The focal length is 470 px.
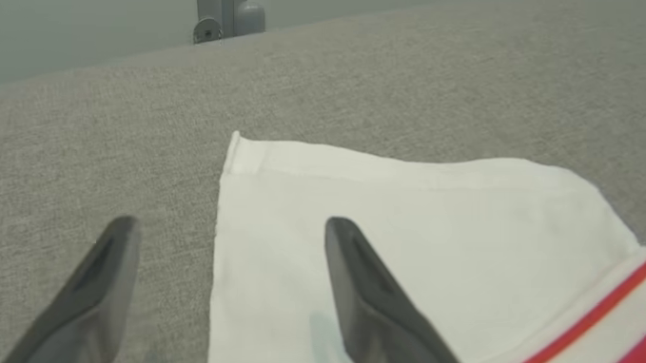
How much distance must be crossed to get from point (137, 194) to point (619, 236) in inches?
6.72

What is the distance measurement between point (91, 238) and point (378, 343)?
0.116m

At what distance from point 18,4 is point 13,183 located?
383 mm

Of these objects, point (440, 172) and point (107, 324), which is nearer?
point (107, 324)

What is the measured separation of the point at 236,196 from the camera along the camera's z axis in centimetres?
17.3

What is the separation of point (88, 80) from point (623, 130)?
0.859 feet

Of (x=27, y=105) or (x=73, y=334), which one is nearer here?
(x=73, y=334)

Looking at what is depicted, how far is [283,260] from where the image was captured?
154 mm

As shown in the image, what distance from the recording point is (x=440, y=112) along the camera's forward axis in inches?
9.07

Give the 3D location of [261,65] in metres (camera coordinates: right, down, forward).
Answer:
(-0.034, -0.064, 0.258)

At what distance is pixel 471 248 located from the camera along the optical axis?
168mm

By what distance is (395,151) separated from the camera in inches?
8.08

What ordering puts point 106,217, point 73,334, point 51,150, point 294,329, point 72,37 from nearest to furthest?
point 73,334
point 294,329
point 106,217
point 51,150
point 72,37

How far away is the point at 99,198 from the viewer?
166 mm

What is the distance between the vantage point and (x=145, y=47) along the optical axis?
0.537 m

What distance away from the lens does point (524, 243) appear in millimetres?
171

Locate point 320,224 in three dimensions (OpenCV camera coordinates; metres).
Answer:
(-0.001, 0.015, 0.168)
